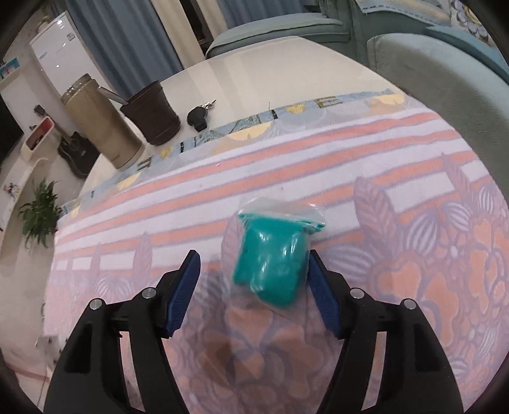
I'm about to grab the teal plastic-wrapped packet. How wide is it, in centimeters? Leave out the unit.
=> 4.0
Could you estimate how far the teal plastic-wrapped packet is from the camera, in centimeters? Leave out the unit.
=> 10.0
